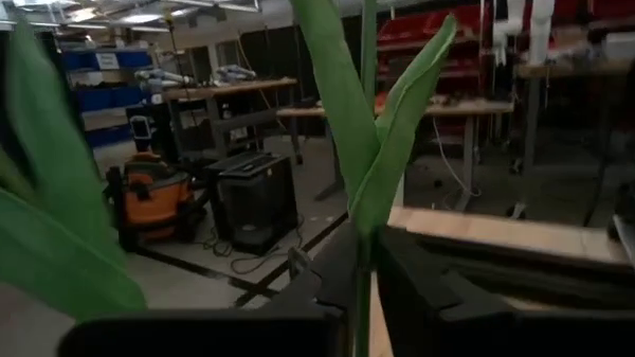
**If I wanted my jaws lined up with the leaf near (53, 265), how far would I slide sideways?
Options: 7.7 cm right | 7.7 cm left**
7.7 cm left

